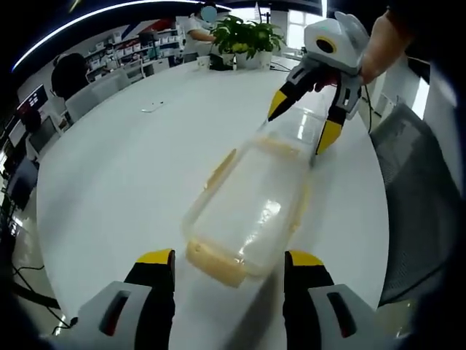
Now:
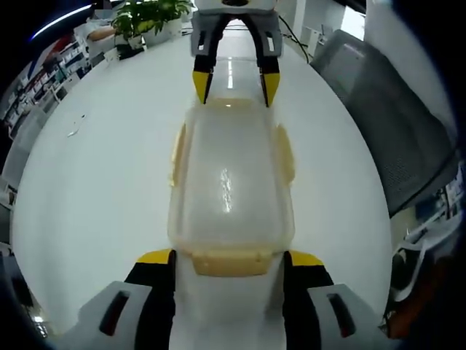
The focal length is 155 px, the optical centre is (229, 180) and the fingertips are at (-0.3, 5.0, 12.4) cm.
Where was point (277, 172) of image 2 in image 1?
[288, 216]
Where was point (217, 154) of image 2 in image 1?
[251, 182]
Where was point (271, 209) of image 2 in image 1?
[268, 242]
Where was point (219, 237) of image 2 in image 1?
[218, 238]
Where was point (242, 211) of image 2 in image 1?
[245, 231]
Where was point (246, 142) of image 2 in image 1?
[278, 184]
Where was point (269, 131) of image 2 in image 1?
[300, 183]
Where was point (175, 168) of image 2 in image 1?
[213, 176]
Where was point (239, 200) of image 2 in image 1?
[248, 222]
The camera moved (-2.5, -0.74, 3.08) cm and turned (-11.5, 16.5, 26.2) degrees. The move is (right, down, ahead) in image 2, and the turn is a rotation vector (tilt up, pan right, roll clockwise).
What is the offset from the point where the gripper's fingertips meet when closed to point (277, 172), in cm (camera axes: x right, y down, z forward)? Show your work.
Same point in image 1: (288, 216)
Lens distortion: too large to triangulate
Depth by eye ≈ 15.3 cm
Right of the camera = (x − centre x) × depth ÷ focal length = (277 − 229) × 15.3 ÷ 155 = 4.7 cm
Down from the camera = (y − centre y) × depth ÷ focal length = (172 − 180) × 15.3 ÷ 155 = -0.8 cm
From the fingertips = (right, down, depth) − fingertips = (4.7, -0.8, 15.3) − (-0.3, 5.0, 12.4) = (5.0, -5.8, 2.9) cm
Between the fingers? no
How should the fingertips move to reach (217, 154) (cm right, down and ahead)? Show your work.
Same point in image 1: (251, 182)
Lens distortion: small
Corrected for the turn = (251, 182) rotated by (11.5, -16.5, -26.2) degrees = (199, 151)
Shift in x = 199 − 217 = -18 px
Pixels from centre = 199 − 229 = -30 px
Depth = (focal length × move right − pixels from centre × move ahead) ÷ shift = (155 × (-2.5) − (-30) × 3.08) ÷ (-18) = (-387.5 − (-92.4)) ÷ (-18) = -295.1 ÷ (-18) = 16.4 cm
Right of the camera = (x − centre x) × depth ÷ focal length = (217 − 229) × 16.4 ÷ 155 = -1.3 cm
Down from the camera = (y − centre y) × depth ÷ focal length = (154 − 180) × 16.4 ÷ 155 = -2.8 cm
From the fingertips = (right, down, depth) − fingertips = (-1.3, -2.8, 16.4) − (-0.3, 5.0, 12.4) = (-1.0, -7.8, 4.0) cm
Between the fingers? no
